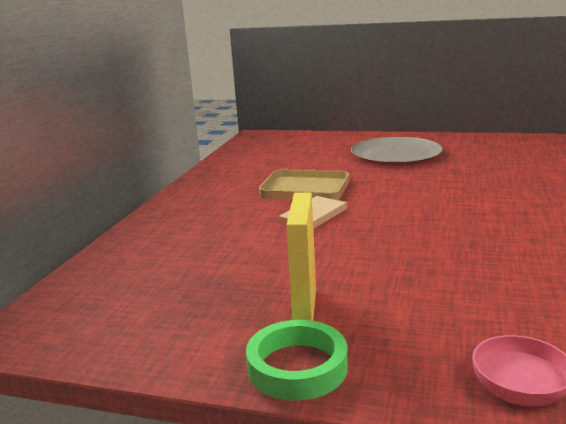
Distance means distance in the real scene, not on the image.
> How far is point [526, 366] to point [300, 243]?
~9.8 inches
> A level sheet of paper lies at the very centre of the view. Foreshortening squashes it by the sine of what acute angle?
~22 degrees
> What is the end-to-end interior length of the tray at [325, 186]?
~5.6 inches
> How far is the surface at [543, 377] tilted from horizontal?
~0 degrees
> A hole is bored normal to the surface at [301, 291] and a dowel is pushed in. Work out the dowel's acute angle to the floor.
~0 degrees
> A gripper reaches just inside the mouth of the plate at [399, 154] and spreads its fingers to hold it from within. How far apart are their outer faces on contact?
~7.3 inches
